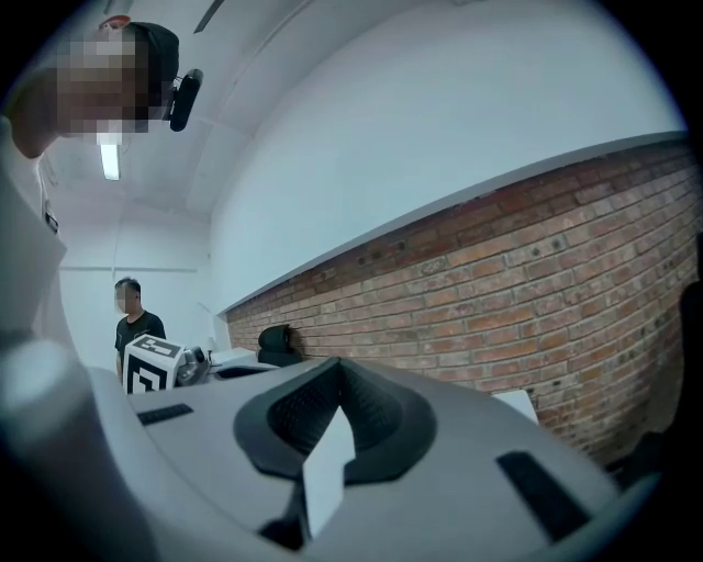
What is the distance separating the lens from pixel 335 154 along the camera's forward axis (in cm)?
63.4

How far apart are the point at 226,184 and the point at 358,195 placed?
2121 mm

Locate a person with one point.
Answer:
(134, 324)

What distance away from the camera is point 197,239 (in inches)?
75.92

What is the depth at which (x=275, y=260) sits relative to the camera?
89.2cm

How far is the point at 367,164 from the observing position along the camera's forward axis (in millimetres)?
545

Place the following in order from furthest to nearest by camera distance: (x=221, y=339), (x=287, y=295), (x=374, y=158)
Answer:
(x=221, y=339)
(x=287, y=295)
(x=374, y=158)

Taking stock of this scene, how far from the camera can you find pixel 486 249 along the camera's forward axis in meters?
0.449

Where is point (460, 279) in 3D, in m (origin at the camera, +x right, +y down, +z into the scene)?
(0.379, 0.001, 0.500)

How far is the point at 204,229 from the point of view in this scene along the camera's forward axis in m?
2.041

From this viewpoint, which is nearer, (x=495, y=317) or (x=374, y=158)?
(x=495, y=317)

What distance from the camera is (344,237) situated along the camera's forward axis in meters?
0.611

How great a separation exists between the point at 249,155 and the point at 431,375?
214.5 centimetres

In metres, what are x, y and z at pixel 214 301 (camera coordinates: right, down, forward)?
(-1.753, 0.294, 1.828)

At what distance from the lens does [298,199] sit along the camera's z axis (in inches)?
30.45

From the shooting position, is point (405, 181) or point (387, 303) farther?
point (387, 303)

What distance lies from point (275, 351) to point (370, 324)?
655 millimetres

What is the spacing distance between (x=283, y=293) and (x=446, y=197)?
1.034 meters
